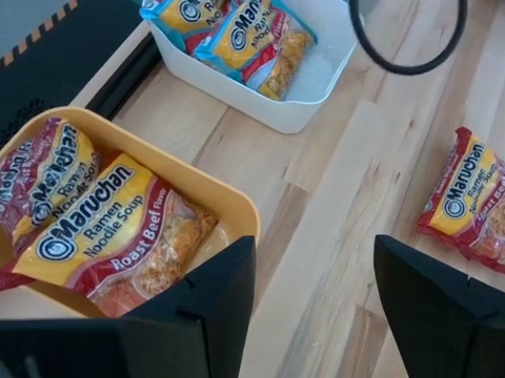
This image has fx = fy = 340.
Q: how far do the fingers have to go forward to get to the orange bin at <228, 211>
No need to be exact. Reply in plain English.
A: For the fingertips to be even with the orange bin at <228, 211>, the arm must advance 19 cm.
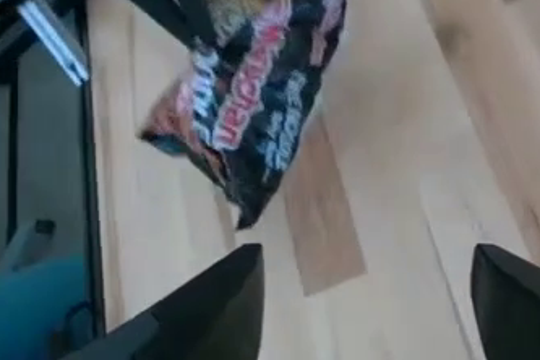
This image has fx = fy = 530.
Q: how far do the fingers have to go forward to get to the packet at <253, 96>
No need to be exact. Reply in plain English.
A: For the fingertips to be even with the packet at <253, 96>, the arm must advance 16 cm.
